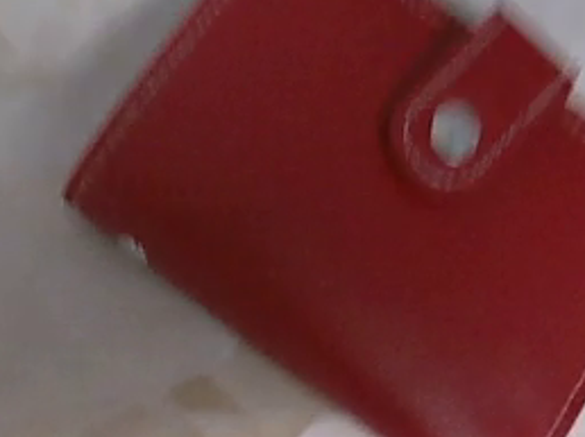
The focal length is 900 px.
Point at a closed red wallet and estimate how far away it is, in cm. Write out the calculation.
Position in the image: (377, 207)
Opposite edges: (279, 360), (521, 26)
Span in pixels = sqrt((521 - 279)^2 + (360 - 26)^2) = 412 px
True span ≈ 7.8 cm
Distance = focal length * true span / span in pixels = 900 * 7.8 / 412 = 17.0 cm
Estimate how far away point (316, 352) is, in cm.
16.5
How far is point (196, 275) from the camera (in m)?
0.163
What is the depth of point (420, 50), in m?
0.169
